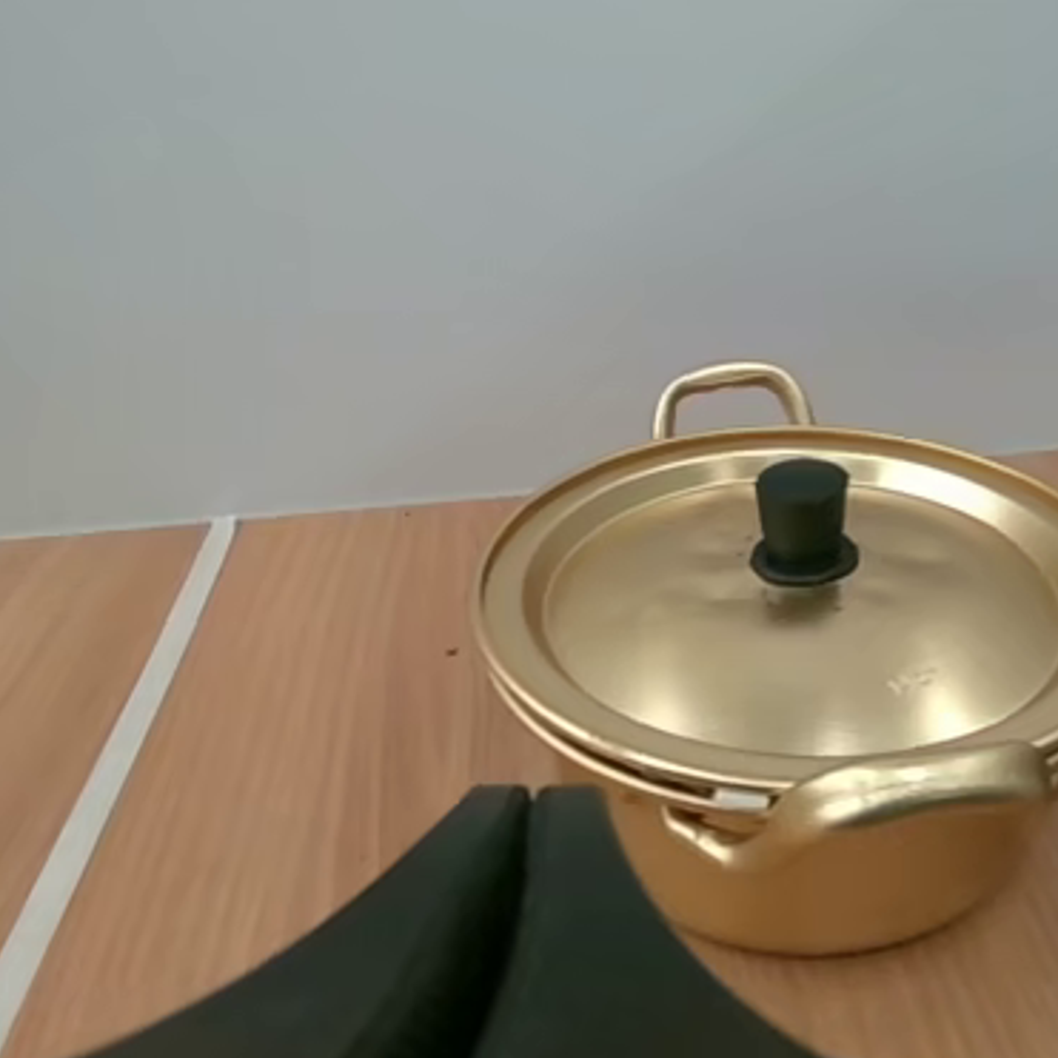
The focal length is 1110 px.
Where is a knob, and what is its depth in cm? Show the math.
Location: (802, 548)
Opposite edges: (804, 460), (804, 586)
Size in the image = 586 - 460 = 126 px
Physical size: about 3.1 cm
Depth = focal length * physical size / size in the image = 1110 * 3.1 / 126 = 27.3 cm
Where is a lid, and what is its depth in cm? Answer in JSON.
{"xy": [740, 605], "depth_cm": 27.4}
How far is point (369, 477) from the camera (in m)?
0.492
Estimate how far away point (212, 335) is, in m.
0.452
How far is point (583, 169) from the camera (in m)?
0.430
